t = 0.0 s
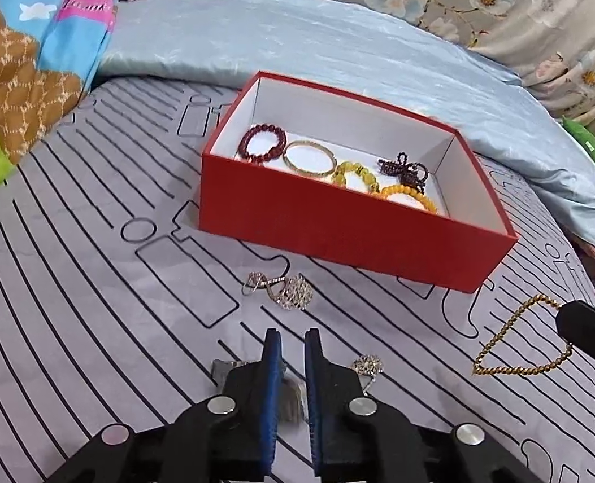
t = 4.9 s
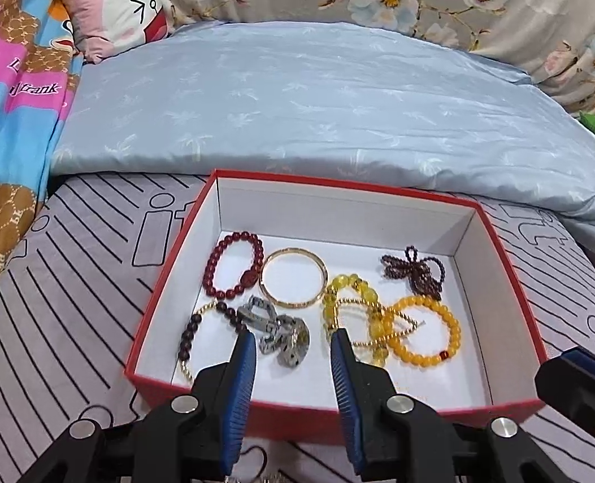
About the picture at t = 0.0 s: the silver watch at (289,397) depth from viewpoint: 177 millimeters
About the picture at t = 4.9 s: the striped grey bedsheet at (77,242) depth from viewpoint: 283 millimeters
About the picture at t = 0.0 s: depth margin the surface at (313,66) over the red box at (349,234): 231 millimeters
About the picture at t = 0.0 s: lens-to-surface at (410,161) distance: 381 millimeters
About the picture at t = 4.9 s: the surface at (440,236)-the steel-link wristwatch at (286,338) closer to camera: The steel-link wristwatch at (286,338)
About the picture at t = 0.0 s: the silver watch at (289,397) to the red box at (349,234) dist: 112 millimeters
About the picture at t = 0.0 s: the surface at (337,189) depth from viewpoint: 206 millimeters
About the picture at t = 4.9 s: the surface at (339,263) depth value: 293 millimeters
